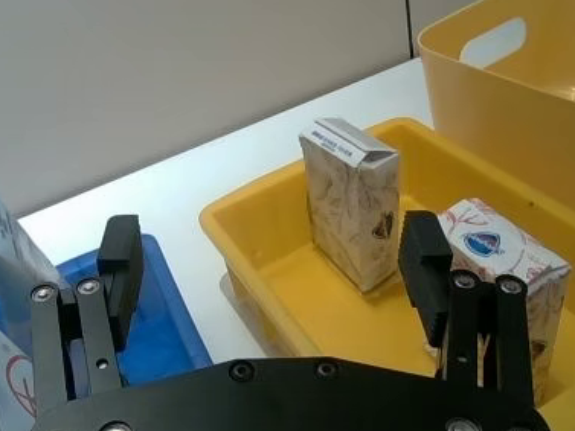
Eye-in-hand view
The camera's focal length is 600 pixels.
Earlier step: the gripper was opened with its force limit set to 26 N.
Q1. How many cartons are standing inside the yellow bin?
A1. There are two cartons in the yellow bin.

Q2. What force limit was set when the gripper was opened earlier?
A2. The force limit was set to 26 N.

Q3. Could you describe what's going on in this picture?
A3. A black two-fingered gripper reaches over a white surface holding several plastic containers. A yellow bin below it holds two patterned cartons, with a blue container to the left and a taller yellow-orange one at the upper right. Part of another light-coloured patterned item shows at the left edge.

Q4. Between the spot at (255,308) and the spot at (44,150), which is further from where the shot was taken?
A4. The spot at (44,150).

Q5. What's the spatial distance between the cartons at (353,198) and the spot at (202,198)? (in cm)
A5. 21.3 cm.

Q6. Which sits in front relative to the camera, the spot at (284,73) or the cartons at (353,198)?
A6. The cartons at (353,198).

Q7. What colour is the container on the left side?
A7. The container on the left is blue.

